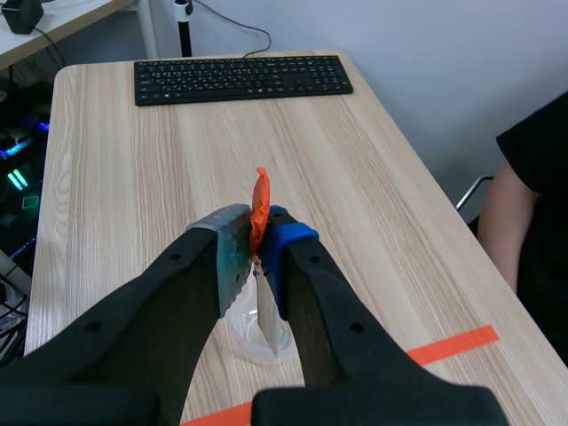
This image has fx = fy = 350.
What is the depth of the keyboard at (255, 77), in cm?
69.3
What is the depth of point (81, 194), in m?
0.492
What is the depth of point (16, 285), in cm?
95.8
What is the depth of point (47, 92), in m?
1.011
